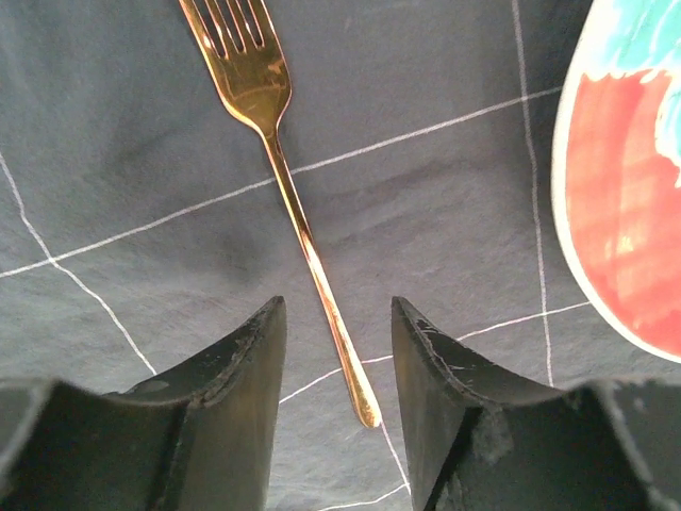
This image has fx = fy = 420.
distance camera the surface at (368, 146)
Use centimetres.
approx. 14.4cm
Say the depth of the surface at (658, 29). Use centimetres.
approx. 11.8cm
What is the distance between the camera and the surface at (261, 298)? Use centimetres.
approx. 16.8cm
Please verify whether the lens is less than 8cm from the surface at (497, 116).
no
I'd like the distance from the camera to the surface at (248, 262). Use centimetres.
approx. 16.0cm
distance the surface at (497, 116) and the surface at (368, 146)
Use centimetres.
approx. 4.5cm
